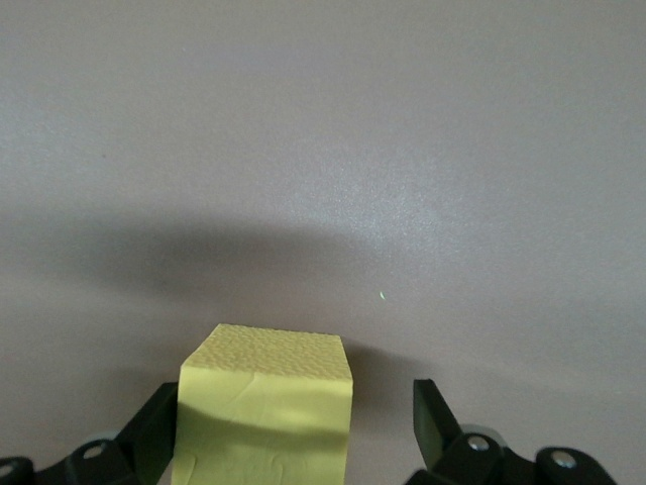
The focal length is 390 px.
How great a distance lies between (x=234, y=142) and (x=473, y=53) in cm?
12.3

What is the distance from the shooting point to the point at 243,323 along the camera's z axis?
0.611ft

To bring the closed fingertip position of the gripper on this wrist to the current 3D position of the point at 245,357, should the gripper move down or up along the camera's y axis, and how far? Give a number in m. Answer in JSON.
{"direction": "up", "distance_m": 0.018}

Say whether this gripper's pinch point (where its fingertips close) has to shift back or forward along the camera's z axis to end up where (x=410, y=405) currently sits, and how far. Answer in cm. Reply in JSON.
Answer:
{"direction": "forward", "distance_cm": 2.8}

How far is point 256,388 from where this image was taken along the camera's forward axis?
0.422 feet

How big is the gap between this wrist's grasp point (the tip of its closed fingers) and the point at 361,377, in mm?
39

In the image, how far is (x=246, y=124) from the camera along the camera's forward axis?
18.3cm

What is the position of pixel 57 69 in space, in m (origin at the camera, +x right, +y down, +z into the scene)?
(-0.124, -0.081, 0.178)

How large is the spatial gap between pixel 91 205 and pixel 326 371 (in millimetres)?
134

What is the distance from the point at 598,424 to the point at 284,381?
17.3 centimetres

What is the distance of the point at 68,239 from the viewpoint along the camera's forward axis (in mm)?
181

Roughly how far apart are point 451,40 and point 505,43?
2.6cm

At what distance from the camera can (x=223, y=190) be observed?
18.4 cm

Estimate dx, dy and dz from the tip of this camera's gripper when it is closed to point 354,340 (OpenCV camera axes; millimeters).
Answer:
(25, -14, 25)

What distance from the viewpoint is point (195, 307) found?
0.185 metres

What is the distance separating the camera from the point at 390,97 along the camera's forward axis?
0.186 metres

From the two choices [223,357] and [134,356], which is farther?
[134,356]

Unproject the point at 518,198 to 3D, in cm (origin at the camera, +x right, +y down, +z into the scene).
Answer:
(9.5, -2.2, 19.0)

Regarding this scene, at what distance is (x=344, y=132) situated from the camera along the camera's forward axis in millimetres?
185

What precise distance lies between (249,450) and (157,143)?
137mm

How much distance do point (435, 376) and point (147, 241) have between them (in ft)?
0.501

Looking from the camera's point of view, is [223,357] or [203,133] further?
[203,133]

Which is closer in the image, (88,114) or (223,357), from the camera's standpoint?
(223,357)

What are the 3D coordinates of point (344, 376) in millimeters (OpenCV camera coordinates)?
(7, 46, 136)

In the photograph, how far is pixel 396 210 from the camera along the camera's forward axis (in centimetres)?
18.8
